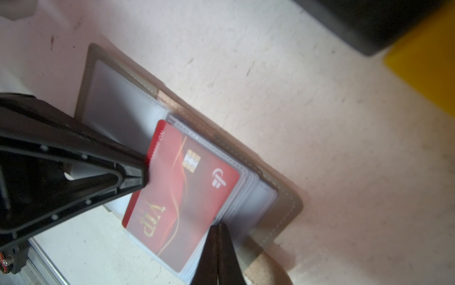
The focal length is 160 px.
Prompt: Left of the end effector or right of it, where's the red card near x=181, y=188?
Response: Left

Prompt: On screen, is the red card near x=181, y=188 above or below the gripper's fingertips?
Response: Above

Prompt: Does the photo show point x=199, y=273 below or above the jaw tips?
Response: Below

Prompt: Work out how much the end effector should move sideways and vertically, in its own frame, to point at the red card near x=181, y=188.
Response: Left by 2.1 cm, then up by 2.2 cm

